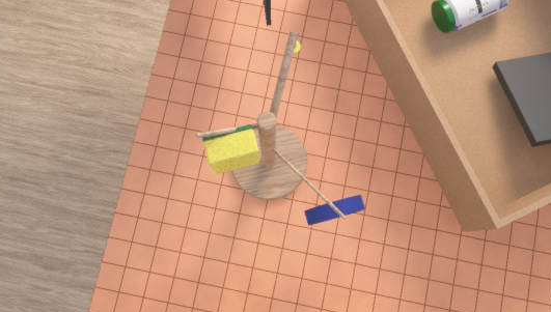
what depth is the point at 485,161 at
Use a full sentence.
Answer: The distance between the camera and the point at 485,161 comes out to 1.132 metres.
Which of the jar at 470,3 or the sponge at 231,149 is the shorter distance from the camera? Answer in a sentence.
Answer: Comparing the jar at 470,3 and the sponge at 231,149, the smaller distance from the camera belongs to the sponge.
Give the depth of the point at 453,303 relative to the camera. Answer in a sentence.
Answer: The point at 453,303 appears at a camera distance of 1.094 metres.
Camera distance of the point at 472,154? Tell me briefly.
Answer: The point at 472,154 is at a depth of 1.134 metres.
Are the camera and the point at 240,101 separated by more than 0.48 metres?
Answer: Yep
